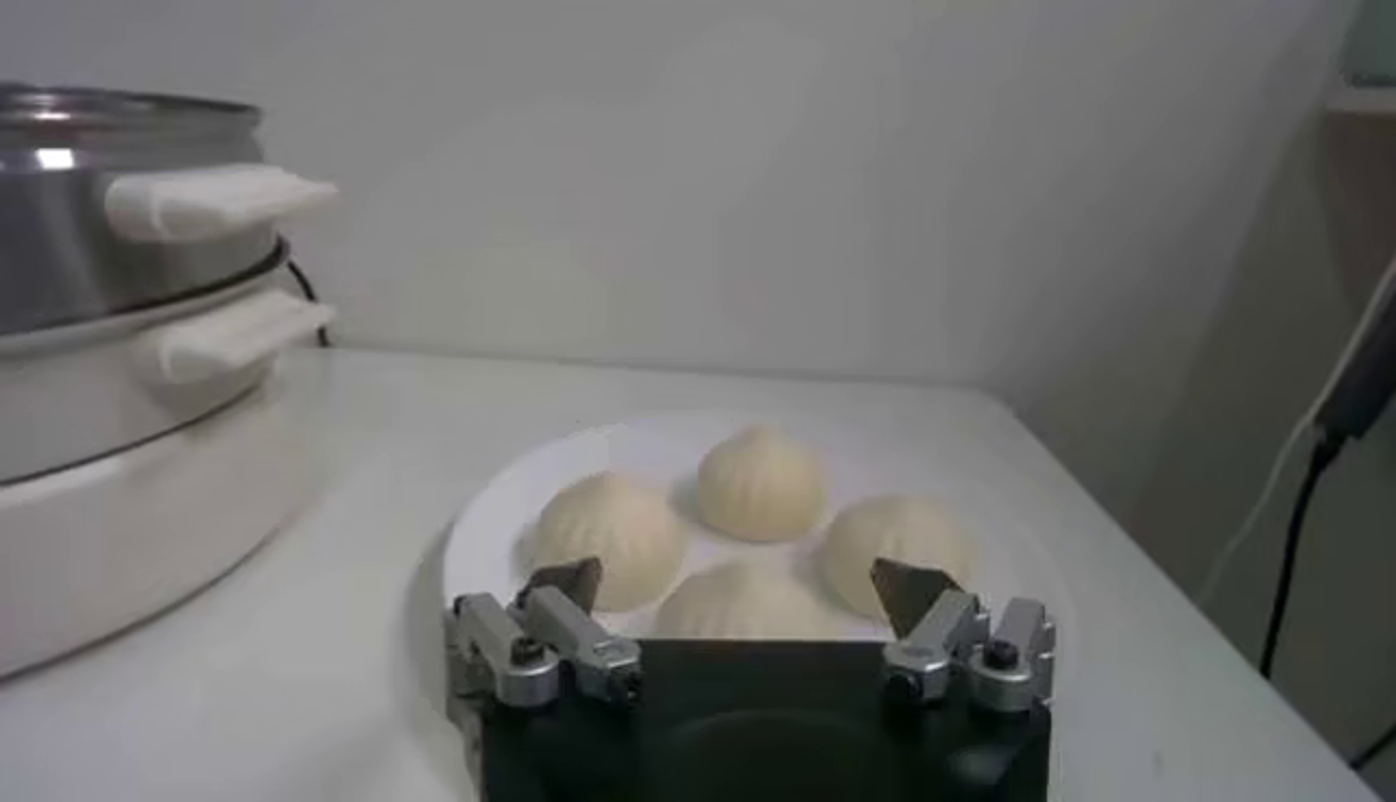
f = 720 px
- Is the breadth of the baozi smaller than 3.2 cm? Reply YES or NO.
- NO
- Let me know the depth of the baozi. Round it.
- 40 cm
